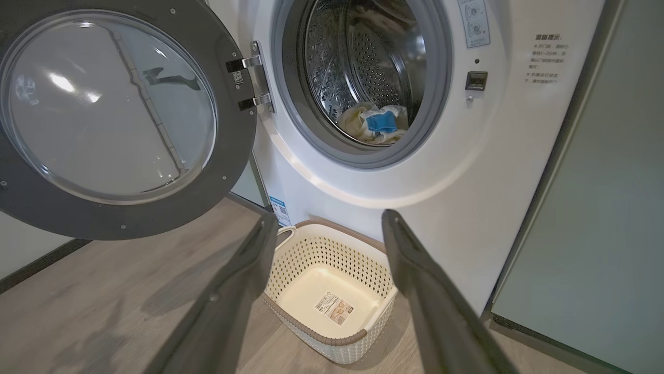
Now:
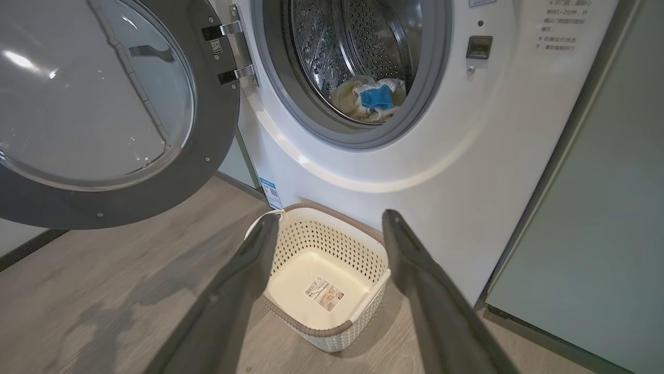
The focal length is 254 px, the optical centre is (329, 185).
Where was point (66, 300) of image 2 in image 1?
[76, 318]
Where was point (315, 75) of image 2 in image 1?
[322, 101]
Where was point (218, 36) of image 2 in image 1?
[240, 68]
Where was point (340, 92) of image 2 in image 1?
[346, 117]
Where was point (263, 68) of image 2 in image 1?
[279, 96]
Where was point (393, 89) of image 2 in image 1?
[396, 115]
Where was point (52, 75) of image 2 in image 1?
[94, 98]
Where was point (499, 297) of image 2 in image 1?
[504, 307]
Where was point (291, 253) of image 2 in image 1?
[301, 269]
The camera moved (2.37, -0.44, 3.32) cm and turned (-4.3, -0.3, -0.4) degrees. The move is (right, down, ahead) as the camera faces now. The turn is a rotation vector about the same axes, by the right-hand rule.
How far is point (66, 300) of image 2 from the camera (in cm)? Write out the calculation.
Match in image 1: (76, 318)
Lens distortion: too large to triangulate
Depth ≈ 66.2 cm
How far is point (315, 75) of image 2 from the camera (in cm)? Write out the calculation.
Match in image 1: (322, 101)
Lens distortion: small
Without the rotation = (322, 101) rotated by (4.3, 0.3, 0.4) degrees = (324, 79)
Shift in x = 324 − 315 = 9 px, too small to triangulate
Depth ≈ 61.7 cm
